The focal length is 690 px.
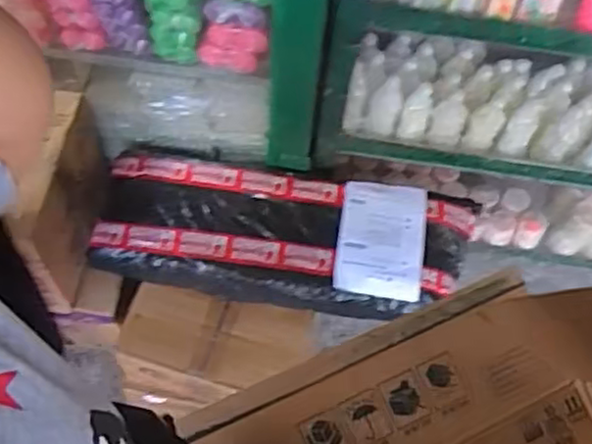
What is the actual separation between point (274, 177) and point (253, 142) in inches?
3.18

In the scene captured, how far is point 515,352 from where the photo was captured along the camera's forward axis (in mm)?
817

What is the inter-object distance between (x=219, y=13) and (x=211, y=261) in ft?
1.324

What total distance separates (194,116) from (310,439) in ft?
2.134

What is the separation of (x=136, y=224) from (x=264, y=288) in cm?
24.5

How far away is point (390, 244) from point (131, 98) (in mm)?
501

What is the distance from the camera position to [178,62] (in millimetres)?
1104

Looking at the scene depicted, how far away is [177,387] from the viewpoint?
45.48 inches

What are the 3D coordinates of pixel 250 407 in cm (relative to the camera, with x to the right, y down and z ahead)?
(-5.0, 20.2, 75.2)

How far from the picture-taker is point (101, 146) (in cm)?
129.3

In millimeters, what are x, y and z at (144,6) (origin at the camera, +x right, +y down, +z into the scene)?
(-220, -313, 1010)

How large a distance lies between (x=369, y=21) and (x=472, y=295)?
391 millimetres

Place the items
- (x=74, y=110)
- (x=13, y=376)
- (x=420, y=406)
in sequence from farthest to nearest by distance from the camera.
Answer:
1. (x=74, y=110)
2. (x=420, y=406)
3. (x=13, y=376)

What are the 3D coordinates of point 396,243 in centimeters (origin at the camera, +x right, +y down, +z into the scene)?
(16.9, 3.7, 117.5)

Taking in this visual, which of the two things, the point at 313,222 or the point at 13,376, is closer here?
the point at 13,376

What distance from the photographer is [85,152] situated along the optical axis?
1224mm

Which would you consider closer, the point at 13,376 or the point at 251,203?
the point at 13,376

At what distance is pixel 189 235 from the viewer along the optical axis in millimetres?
1172

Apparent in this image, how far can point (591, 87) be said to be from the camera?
1.145 m

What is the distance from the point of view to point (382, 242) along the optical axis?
1175 millimetres

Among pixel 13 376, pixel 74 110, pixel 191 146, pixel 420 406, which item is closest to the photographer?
pixel 13 376

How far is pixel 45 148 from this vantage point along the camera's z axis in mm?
1116
